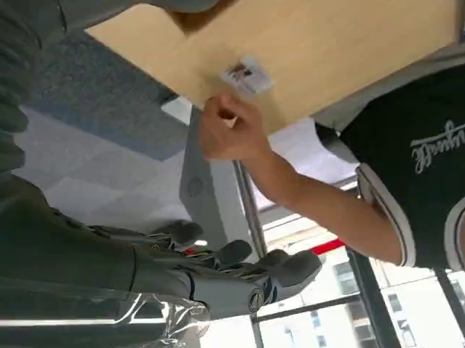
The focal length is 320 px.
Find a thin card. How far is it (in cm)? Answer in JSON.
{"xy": [248, 78], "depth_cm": 47.5}
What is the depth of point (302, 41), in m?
0.428
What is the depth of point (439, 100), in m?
0.734
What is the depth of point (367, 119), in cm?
81.6
